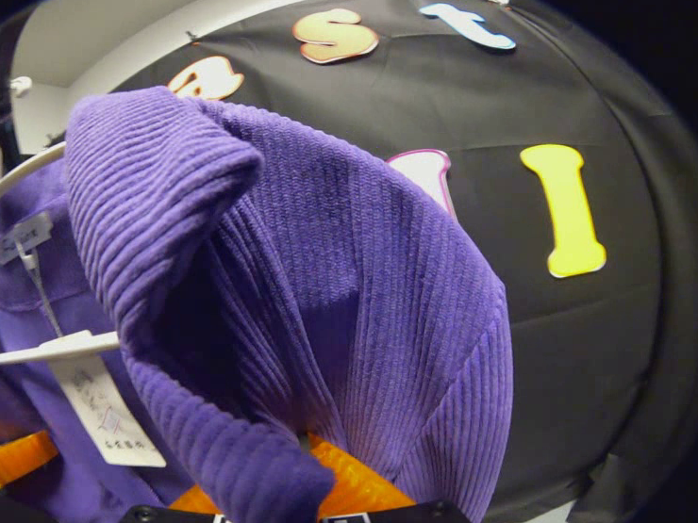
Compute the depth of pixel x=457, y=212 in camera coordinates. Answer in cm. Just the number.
49.1

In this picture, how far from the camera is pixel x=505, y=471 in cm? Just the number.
50.4

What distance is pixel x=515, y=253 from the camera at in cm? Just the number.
47.6

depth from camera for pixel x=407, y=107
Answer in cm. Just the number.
51.4

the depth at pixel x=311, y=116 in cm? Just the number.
54.2

